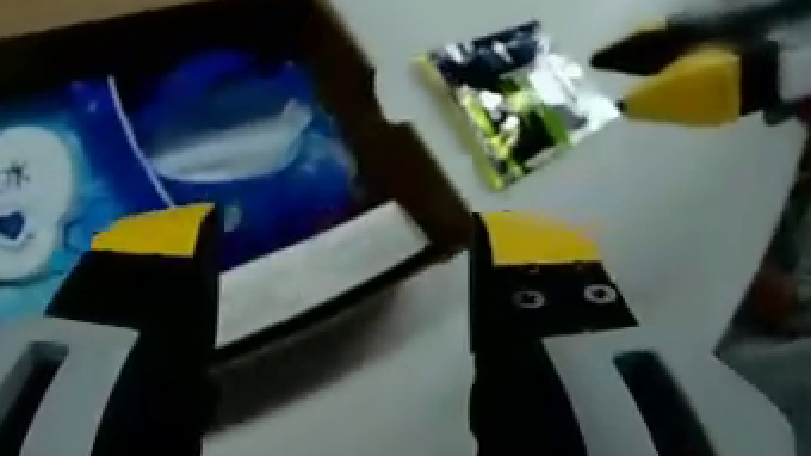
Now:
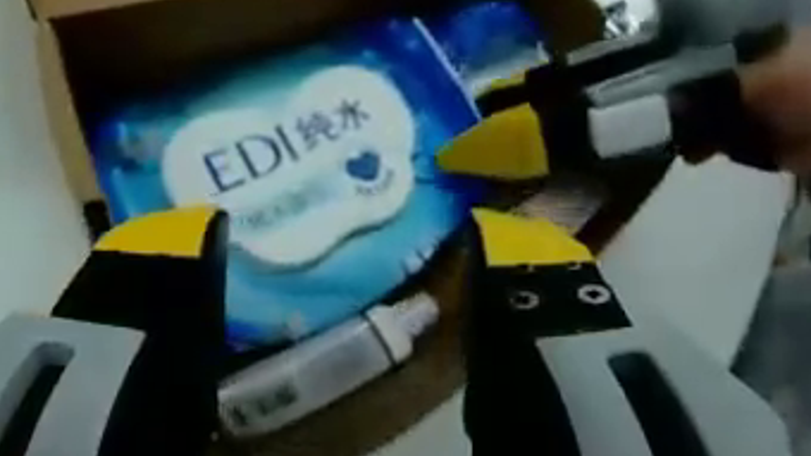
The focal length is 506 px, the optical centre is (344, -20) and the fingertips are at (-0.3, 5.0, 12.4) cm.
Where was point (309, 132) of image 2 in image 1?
out of view
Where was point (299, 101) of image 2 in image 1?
out of view
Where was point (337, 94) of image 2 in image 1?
[10, 154]
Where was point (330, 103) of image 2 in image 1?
[1, 162]
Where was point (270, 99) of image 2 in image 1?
out of view
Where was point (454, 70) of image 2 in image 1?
[133, 134]
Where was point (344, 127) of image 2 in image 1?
[6, 186]
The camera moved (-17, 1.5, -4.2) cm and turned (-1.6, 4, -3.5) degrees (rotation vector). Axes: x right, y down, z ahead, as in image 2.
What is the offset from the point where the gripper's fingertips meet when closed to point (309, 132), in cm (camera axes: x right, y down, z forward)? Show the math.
In image 1: out of view, so can't triangulate
Depth by eye ≈ 20.4 cm
Right of the camera ≈ -1.5 cm
Down from the camera ≈ 6.3 cm
Offset = (right, down, depth) − fingertips = (-1.5, 6.3, 20.4) − (-0.3, 5.0, 12.4) = (-1.2, 1.3, 8.0) cm
Between the fingers? no
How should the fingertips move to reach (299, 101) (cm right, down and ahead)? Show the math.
In image 1: out of view, so can't triangulate
Depth by eye ≈ 21.3 cm
Right of the camera = (x − centre x) × depth / focal length = (299 − 344) × 21.3 / 506 = -1.9 cm
Down from the camera = (y − centre y) × depth / focal length = (101 − (-20)) × 21.3 / 506 = 5.1 cm
Offset = (right, down, depth) − fingertips = (-1.9, 5.1, 21.3) − (-0.3, 5.0, 12.4) = (-1.6, 0.1, 8.9) cm
Between the fingers? no
